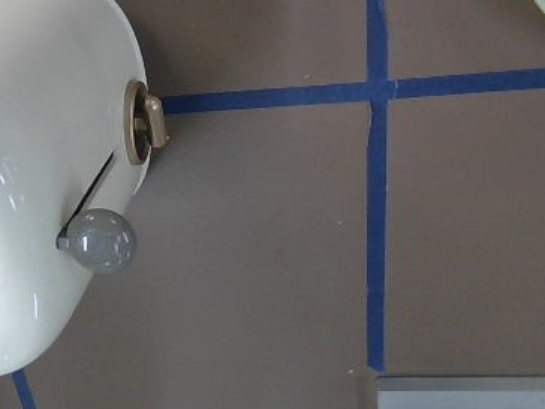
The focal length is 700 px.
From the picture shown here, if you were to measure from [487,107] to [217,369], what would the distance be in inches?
9.00

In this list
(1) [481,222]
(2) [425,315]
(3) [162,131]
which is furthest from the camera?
(2) [425,315]

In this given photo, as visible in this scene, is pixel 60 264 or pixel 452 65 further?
pixel 452 65

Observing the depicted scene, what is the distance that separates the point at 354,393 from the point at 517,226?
0.148 metres

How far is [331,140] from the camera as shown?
1.209 ft

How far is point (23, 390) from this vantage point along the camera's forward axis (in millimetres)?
474

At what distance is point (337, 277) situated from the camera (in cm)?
41.0

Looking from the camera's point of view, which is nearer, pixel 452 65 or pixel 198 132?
pixel 452 65

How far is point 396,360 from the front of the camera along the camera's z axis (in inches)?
17.19

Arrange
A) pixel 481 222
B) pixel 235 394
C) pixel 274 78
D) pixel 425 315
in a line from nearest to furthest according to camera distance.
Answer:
pixel 274 78 → pixel 481 222 → pixel 425 315 → pixel 235 394

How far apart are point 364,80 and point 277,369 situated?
0.643 ft

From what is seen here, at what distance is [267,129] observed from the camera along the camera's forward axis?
1.206 ft

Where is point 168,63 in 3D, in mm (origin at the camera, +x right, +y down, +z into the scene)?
(-53, -72, 353)

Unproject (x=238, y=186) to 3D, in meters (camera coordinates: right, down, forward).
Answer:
(-0.019, -0.010, 0.385)

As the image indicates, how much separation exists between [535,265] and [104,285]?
0.249 meters

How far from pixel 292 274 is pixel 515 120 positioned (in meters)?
0.144

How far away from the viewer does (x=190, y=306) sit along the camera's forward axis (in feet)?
1.400

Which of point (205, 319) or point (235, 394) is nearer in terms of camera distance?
point (205, 319)

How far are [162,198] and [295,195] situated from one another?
2.95 inches

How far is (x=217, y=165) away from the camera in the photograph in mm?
379

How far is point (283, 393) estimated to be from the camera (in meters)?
0.456

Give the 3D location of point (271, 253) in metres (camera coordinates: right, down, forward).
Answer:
(-0.001, 0.029, 0.405)

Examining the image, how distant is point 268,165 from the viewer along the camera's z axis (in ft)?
1.239
